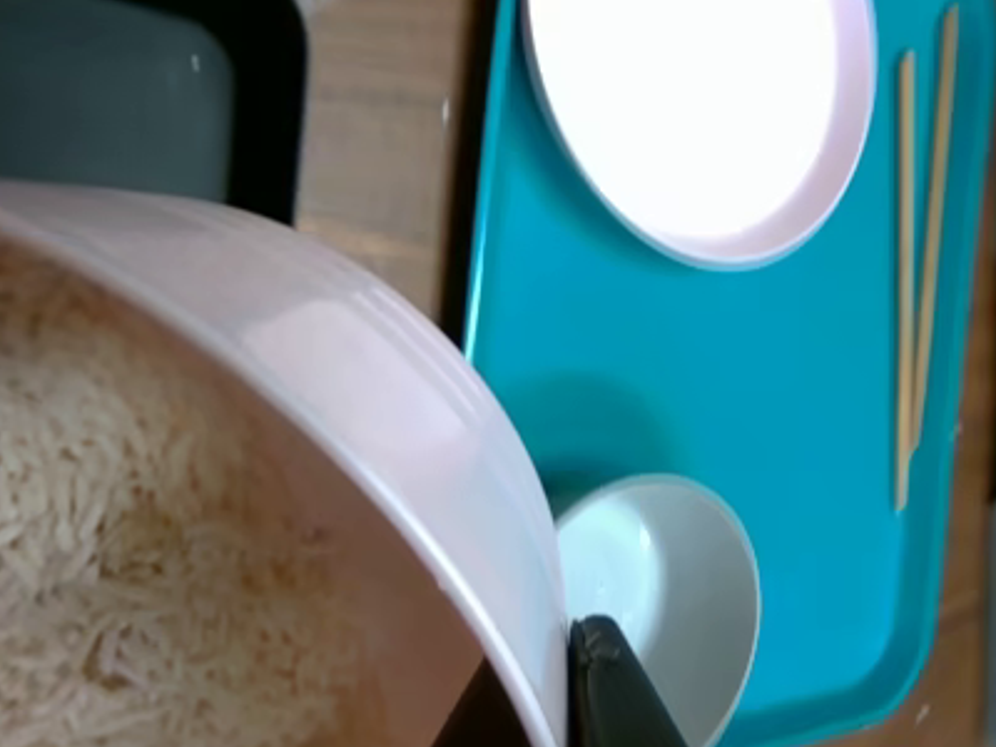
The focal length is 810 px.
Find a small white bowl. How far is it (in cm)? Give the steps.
Pixel: (656, 551)
Endpoints: (591, 495), (748, 672)
Size in pixels = √((748 − 591)² + (672 − 495)²) = 237 px
True size ≈ 9.2 cm
Depth = focal length × true size ÷ size in pixels = 810 × 9.2 ÷ 237 = 31.4 cm
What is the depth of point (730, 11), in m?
0.35
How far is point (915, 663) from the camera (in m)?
0.44
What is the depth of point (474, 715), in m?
0.07
